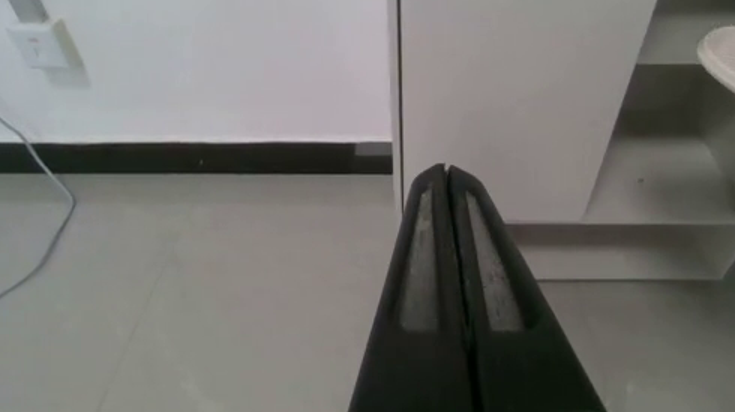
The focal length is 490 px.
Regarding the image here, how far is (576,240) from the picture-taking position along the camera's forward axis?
2.214 feet

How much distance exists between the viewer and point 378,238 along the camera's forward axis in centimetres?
73.9

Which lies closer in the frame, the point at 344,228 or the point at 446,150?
the point at 446,150

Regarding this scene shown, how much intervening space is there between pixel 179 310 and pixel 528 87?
520 mm

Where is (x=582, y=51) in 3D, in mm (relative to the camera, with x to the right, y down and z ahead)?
(198, -142, 434)

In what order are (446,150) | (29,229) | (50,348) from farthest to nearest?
(29,229)
(50,348)
(446,150)

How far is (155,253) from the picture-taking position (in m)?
0.740

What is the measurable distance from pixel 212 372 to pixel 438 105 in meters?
0.415

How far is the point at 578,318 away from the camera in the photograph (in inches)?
24.57

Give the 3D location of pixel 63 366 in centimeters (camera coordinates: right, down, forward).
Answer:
(-36.9, 19.6, 62.6)

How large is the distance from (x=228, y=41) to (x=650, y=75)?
23.92 inches

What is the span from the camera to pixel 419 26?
0.428m

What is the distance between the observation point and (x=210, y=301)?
678mm

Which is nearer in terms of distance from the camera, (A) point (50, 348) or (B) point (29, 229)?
(A) point (50, 348)

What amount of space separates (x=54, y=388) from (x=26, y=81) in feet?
1.493

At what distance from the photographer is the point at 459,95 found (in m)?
0.474

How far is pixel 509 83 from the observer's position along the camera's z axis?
462 millimetres

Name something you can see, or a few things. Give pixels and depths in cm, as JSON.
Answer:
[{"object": "bare bottom shelf", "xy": [662, 189], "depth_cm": 60.0}]
